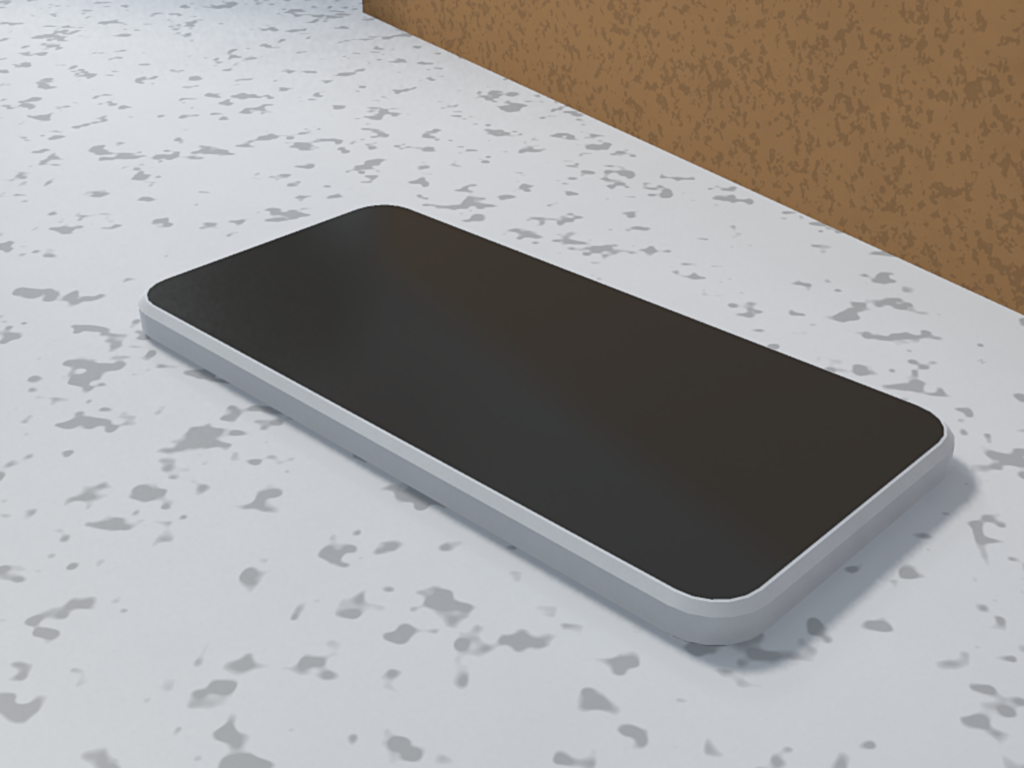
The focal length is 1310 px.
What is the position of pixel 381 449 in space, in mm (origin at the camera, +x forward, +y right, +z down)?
(220, -22, 11)

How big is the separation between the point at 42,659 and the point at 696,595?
0.303 feet

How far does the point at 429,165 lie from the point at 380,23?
0.150 m

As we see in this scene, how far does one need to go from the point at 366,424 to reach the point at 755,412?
6.7cm

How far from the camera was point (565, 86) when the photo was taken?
15.58 inches

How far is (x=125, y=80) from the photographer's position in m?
0.421

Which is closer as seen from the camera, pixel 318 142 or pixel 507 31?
pixel 318 142

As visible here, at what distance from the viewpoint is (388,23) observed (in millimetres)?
481

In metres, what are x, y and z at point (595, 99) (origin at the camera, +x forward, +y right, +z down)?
(0.384, 0.025, -0.084)

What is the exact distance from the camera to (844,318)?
275mm

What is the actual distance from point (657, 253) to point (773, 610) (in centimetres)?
13.3

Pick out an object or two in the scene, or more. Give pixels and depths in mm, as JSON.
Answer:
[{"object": "phone", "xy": [563, 413], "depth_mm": 226}]

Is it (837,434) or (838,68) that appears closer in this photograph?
(837,434)

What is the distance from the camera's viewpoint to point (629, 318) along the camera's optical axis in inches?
10.11

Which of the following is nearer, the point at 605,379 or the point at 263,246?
the point at 605,379

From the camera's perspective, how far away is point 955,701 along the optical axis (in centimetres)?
17.7

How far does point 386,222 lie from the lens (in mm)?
299

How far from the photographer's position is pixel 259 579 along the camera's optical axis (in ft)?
0.654
